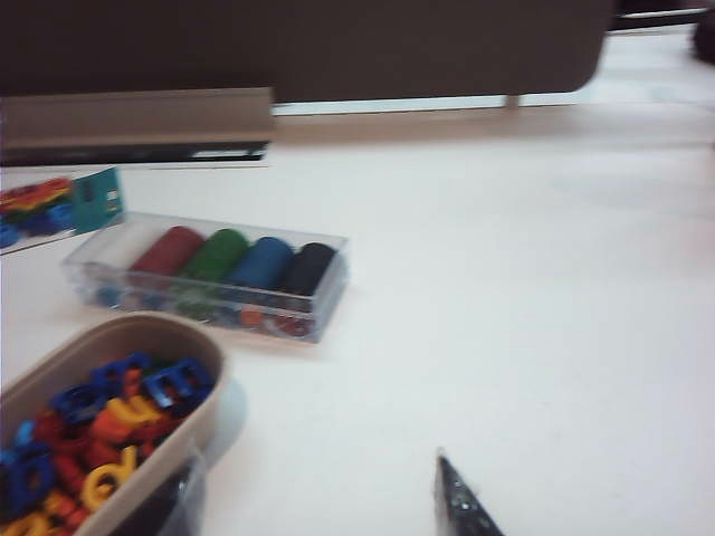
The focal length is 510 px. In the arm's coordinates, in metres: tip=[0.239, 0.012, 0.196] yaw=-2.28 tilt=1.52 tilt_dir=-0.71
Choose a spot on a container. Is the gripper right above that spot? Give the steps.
Container: pixel (97, 268)
Where the gripper would land: below the image
Error right in the image ≈ -0.206 m
Error up in the image ≈ 0.257 m
Image right, in the arm's axes = (cos(yaw), sin(yaw)) = (cos(-2.28), sin(-2.28)) = (-0.651, -0.759)
Image up, in the arm's axes = (-sin(yaw), cos(yaw)) = (0.759, -0.651)
Move = error right · image right + error up · image up = -0.206 · (-0.651, -0.759) + 0.257 · (0.759, -0.651) = (0.329, -0.011) m
Target = tip + move = (0.239, 0.012) + (0.329, -0.011) = (0.568, 0.001) m
Length of the move = √(0.329² + (-0.011)²) = 0.329 m
Lined up (within 0.02 m)? 0.329 ≥ 0.02, so no
